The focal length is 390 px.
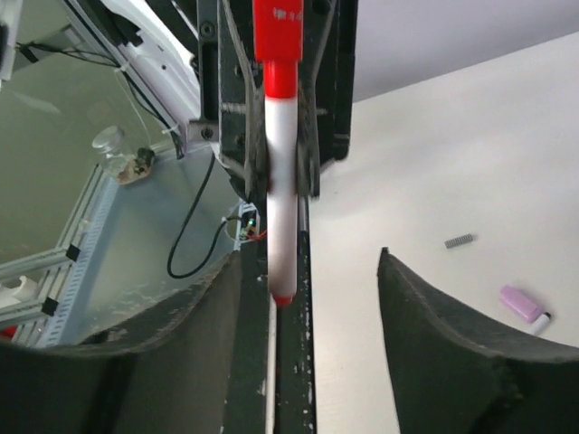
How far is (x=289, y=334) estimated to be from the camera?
0.530 metres

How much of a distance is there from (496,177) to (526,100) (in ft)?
0.566

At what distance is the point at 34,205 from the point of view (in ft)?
5.565

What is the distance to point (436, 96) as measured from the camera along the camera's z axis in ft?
2.313

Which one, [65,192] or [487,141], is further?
[65,192]

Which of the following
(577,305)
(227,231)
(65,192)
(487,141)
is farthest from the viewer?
(65,192)

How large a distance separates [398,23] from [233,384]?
0.688m

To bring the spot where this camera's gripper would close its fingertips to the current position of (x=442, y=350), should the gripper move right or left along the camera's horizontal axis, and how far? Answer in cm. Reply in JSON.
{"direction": "right", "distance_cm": 2.2}

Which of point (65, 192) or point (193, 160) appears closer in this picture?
point (193, 160)

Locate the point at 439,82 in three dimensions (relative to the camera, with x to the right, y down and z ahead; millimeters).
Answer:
(286, -257, 726)

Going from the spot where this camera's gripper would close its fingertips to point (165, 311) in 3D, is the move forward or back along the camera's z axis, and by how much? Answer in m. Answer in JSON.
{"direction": "back", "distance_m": 0.057}

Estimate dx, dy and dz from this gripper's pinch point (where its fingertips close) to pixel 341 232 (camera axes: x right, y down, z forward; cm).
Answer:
(7.3, 0.8, 45.2)

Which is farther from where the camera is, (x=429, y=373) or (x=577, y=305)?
(x=577, y=305)

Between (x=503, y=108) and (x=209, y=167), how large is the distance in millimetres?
572

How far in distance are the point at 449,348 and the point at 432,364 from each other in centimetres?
1.2

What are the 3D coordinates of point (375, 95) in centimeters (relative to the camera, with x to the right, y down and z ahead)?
(19.2, -26.9, 85.2)

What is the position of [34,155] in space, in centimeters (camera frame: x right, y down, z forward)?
(-96.4, -23.2, 153.3)

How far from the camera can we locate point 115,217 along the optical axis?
0.867 meters

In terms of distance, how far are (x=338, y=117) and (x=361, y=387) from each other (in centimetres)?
37.1

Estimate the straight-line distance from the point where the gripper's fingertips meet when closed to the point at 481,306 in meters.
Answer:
0.385

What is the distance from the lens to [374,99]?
0.772m

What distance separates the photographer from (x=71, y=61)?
806 mm

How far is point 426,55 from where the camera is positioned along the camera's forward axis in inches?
30.59

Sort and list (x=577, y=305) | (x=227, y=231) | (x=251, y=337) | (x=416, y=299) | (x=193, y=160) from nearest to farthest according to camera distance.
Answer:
(x=416, y=299)
(x=577, y=305)
(x=251, y=337)
(x=227, y=231)
(x=193, y=160)

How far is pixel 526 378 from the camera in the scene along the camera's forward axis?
0.150 ft

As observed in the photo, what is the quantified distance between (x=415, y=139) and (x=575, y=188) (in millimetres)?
253

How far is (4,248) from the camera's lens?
1841mm
